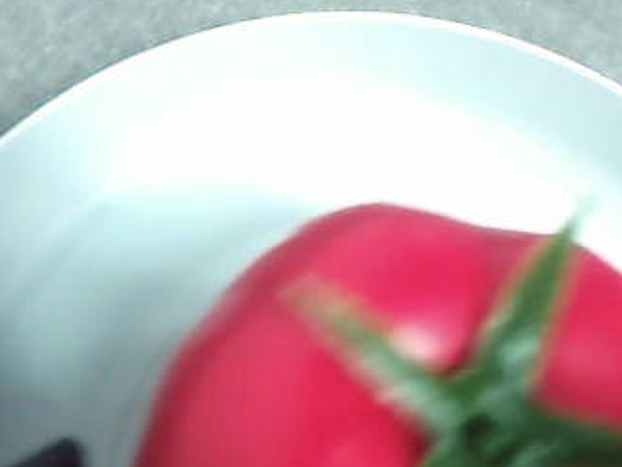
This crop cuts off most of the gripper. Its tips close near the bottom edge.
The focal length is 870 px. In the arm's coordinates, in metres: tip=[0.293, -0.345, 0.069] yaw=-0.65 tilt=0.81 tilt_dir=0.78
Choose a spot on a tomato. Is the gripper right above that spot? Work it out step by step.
Tomato: pixel (418, 458)
Where the gripper would land: (400, 456)
Error right in the image: about -0.002 m
Error up in the image: about -0.007 m
Image right, in the arm's axes = (cos(yaw), sin(yaw)) = (cos(-0.65), sin(-0.65)) = (0.796, -0.605)
Image up, in the arm's axes = (-sin(yaw), cos(yaw)) = (0.605, 0.796)
Move = error right * image right + error up * image up = -0.002 * (0.796, -0.605) + (-0.007) * (0.605, 0.796) = (-0.006, -0.004) m
Goal = tip + move = (0.293, -0.345) + (-0.006, -0.004) = (0.287, -0.349) m
Distance to move = sqrt((-0.006)^2 + (-0.004)^2) = 0.007 m
Lined up (within 0.02 m)? 0.007 < 0.02, so yes
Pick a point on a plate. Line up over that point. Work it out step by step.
Plate: pixel (247, 113)
Where the gripper would land: (400, 456)
Error right in the image: about -0.026 m
Error up in the image: about 0.074 m
Image right, in the arm's axes = (cos(yaw), sin(yaw)) = (cos(-0.65), sin(-0.65)) = (0.796, -0.605)
Image up, in the arm's axes = (-sin(yaw), cos(yaw)) = (0.605, 0.796)
Move = error right * image right + error up * image up = -0.026 * (0.796, -0.605) + 0.074 * (0.605, 0.796) = (0.024, 0.075) m
Goal = tip + move = (0.293, -0.345) + (0.024, 0.075) = (0.317, -0.270) m
Distance to move = sqrt(0.024^2 + 0.075^2) = 0.079 m
Lined up already (within 0.02 m)? 0.079 >= 0.02, so no
